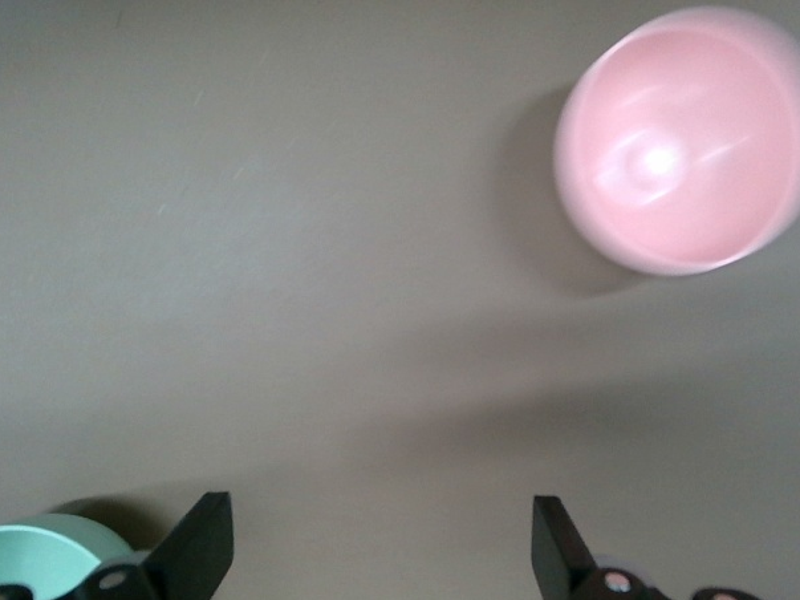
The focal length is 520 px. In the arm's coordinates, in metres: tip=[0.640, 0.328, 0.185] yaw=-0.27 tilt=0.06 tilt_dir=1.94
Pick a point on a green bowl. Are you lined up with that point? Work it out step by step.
Green bowl: pixel (48, 551)
Spot straight below the gripper: (413, 389)
Offset right in the image ≈ -0.248 m
Offset up in the image ≈ -0.107 m
Image right, in the arm's axes = (cos(yaw), sin(yaw)) = (cos(-0.27), sin(-0.27)) = (0.964, -0.267)
Image up, in the arm's axes = (-sin(yaw), cos(yaw)) = (0.267, 0.964)
Move = offset right × image right + offset up × image up = -0.248 × (0.964, -0.267) + (-0.107) × (0.267, 0.964) = (-0.268, -0.037) m
New position = tip + move = (0.640, 0.328) + (-0.268, -0.037) = (0.372, 0.291) m
Distance to move = √((-0.268)² + (-0.037)²) = 0.271 m
Lined up (within 0.02 m)? 0.271 ≥ 0.02, so no
